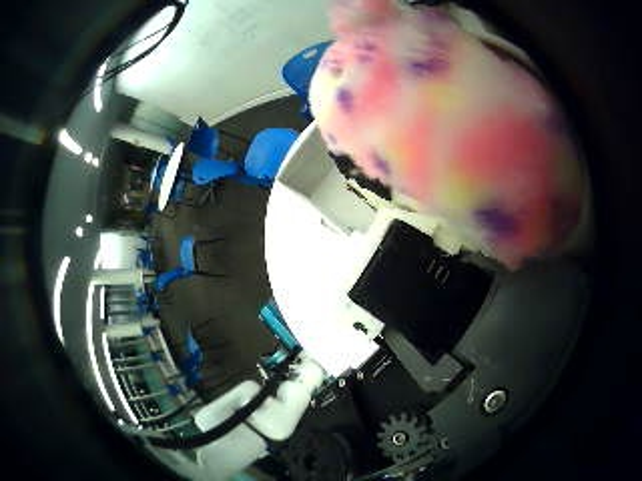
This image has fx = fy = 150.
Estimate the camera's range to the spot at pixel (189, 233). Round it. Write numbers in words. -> two hundred forty-four centimetres
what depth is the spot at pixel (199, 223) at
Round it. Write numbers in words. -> two hundred twenty-nine centimetres
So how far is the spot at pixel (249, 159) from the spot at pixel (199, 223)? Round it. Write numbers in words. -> two hundred seven centimetres
